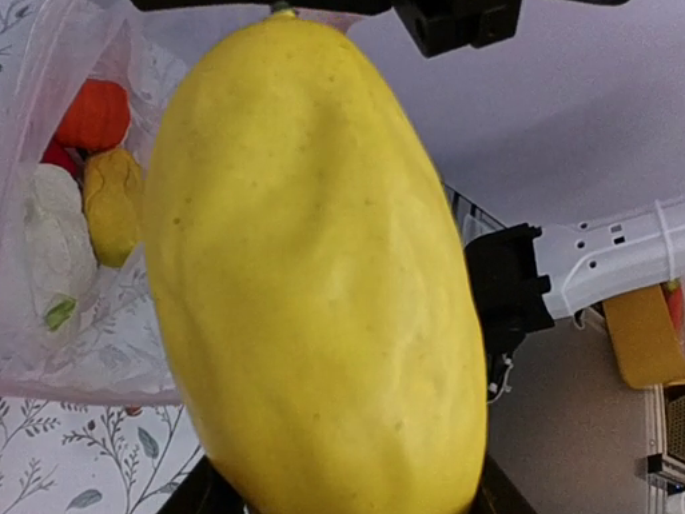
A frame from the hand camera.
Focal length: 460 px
<question>I need to know if pixel [112, 355] is closer than 45cm to the camera.
1) Yes 2) No</question>
<answer>1</answer>
<question>Estimate how far from the lens pixel [684, 319] is.
1) 78.5cm 2) 48.6cm 3) 30.0cm</question>
<answer>2</answer>
<question>Depth to pixel [178, 127], please.
1) 4.4cm 2) 6.8cm 3) 10.6cm</question>
<answer>2</answer>
<question>For this image, determine the depth of pixel [640, 62].
1) 55.7cm 2) 37.4cm</question>
<answer>2</answer>
<question>Work out whether pixel [310, 442] or pixel [19, 422] is the more distant one.
1) pixel [19, 422] 2) pixel [310, 442]</question>
<answer>1</answer>
<question>Camera-to-pixel [608, 507] range?
1) 83.2cm 2) 45.9cm</question>
<answer>2</answer>
<question>What is the true 3D distance from pixel [310, 442] to pixel [608, 507]?
1) 29.9cm 2) 60.9cm 3) 42.6cm</question>
<answer>2</answer>
